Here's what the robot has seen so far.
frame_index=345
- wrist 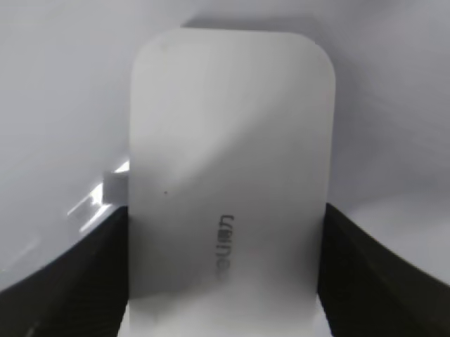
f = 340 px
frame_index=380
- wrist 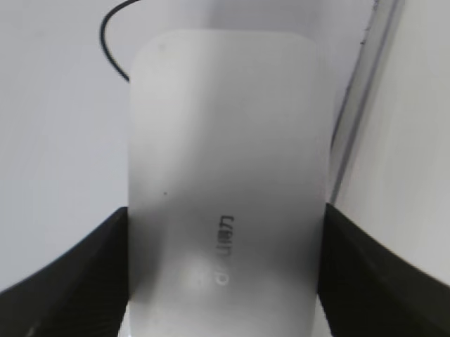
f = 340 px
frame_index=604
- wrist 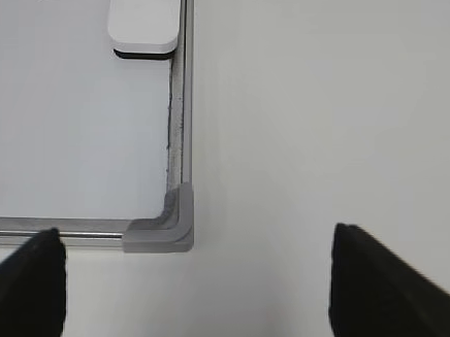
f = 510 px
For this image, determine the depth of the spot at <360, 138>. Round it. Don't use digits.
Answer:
forty-one centimetres
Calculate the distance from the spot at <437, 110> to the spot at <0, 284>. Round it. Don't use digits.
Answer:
forty-one centimetres
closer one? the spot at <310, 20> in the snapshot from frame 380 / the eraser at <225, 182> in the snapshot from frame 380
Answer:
the eraser at <225, 182> in the snapshot from frame 380
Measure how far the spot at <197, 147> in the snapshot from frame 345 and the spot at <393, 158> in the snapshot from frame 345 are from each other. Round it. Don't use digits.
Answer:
ten centimetres
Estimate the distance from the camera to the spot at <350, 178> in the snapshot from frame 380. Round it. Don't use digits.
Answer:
twenty-four centimetres
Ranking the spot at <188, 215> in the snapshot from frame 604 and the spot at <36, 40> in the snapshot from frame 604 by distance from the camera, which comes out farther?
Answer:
the spot at <36, 40> in the snapshot from frame 604
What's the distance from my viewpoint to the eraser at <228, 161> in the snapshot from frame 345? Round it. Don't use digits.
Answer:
ten centimetres
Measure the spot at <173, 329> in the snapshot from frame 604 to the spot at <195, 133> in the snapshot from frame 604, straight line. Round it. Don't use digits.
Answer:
fifteen centimetres
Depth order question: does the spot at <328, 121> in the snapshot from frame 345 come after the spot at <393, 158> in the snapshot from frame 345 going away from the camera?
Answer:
no
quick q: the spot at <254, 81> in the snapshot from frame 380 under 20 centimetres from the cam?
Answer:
yes
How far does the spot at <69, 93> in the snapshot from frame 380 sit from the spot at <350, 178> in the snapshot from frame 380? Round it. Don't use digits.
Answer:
twenty centimetres
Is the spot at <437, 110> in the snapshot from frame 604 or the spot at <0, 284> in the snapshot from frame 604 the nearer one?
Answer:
the spot at <0, 284> in the snapshot from frame 604
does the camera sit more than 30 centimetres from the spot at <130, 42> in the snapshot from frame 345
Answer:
no
